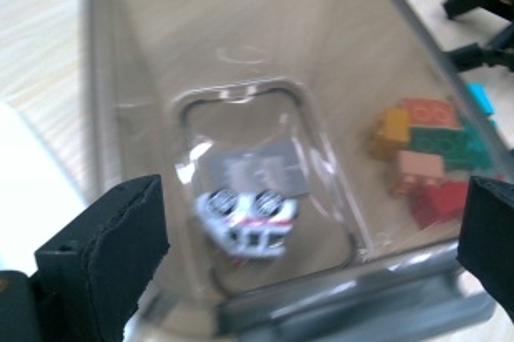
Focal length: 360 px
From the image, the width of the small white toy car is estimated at four centimetres.
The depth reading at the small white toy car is twenty-two centimetres.
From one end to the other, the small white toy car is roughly six centimetres.
